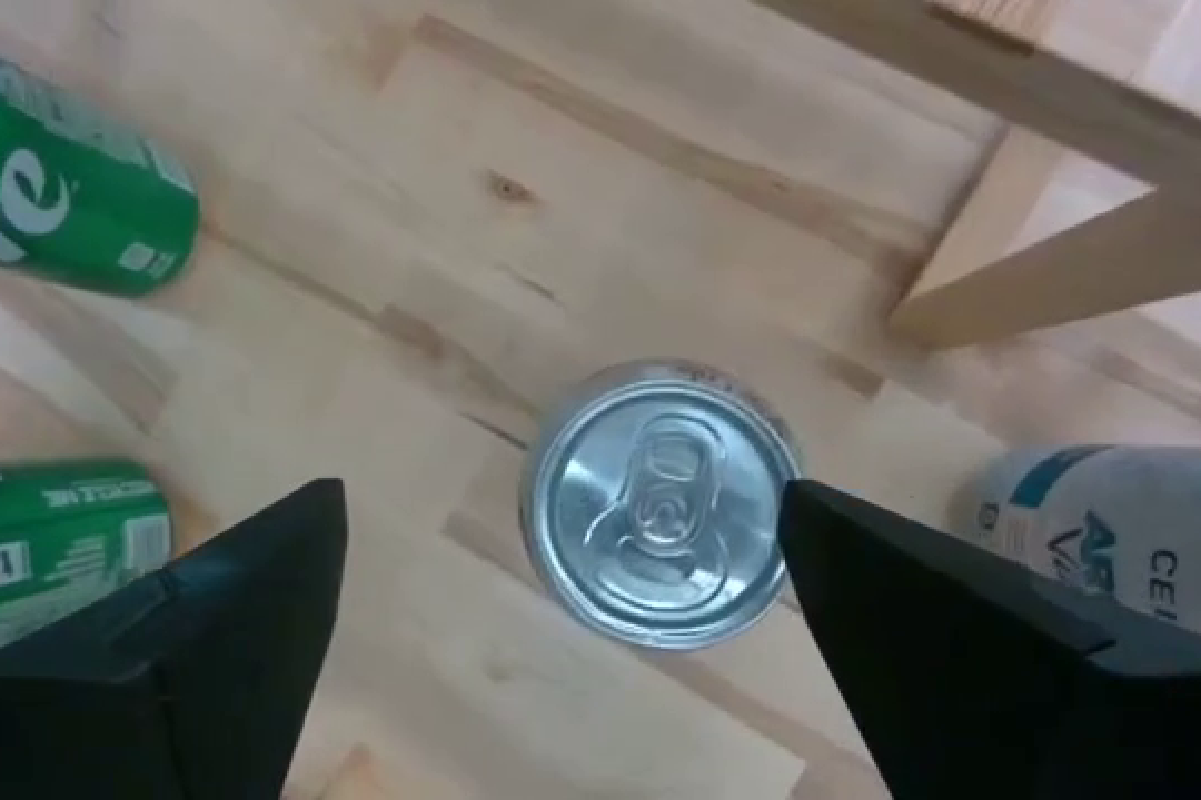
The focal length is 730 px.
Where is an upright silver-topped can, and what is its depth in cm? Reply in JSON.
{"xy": [663, 510], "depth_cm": 14.7}
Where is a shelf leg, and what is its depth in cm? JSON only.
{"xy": [1053, 265], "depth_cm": 15.9}
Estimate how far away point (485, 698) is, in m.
0.274
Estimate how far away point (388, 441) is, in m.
0.284
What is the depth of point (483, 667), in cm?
27.4
